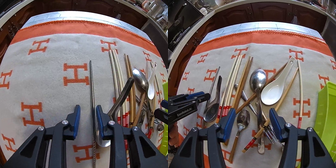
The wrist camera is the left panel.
Query: Find out if the surface at (90, 26) is farther than 440 millimetres from the camera
Reply YES or NO.
Result: NO
Query: is the orange-and-grey cloth near (48, 90) closer than 300 millimetres to the camera
Reply YES or NO.
Result: YES
Query: Could you estimate how far the dark metal soup spoon near (120, 98) is from the camera? Use a full sentence.
Result: The depth at the dark metal soup spoon near (120, 98) is 112 millimetres.
Query: Nearer to camera: the surface at (66, 41), or the surface at (124, 43)? Use a full sentence.
Result: Of the surface at (66, 41) and the surface at (124, 43), nearest the camera position is the surface at (66, 41).
Query: I want to know how far the surface at (101, 124) is from the camera. Use a full sentence.
Result: The range from the camera to the surface at (101, 124) is 77 millimetres.
Query: Does the surface at (85, 109) appear deeper in the image than the surface at (108, 117)? Reply YES or NO.
Result: YES
Query: Check: the lone metal chopstick near (91, 82) nearer than 200 millimetres to camera? Reply YES or NO.
Result: YES
Query: What depth does the camera see the surface at (30, 117) at? Use a full sentence.
Result: In this image, the depth of the surface at (30, 117) is roughly 107 millimetres.
